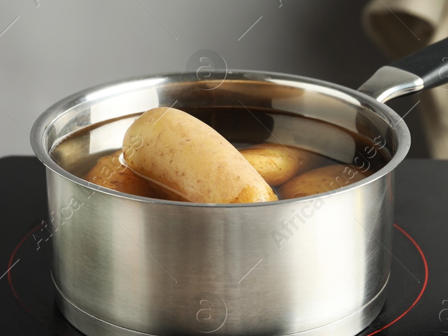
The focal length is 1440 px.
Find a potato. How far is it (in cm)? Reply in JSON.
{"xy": [190, 159], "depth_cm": 64.2}
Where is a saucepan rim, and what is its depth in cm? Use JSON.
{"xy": [233, 76], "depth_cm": 71.8}
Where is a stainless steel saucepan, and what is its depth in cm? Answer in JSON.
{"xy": [248, 244], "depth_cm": 60.5}
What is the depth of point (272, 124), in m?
0.724
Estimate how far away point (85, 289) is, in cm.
64.7
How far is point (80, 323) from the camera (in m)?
0.661
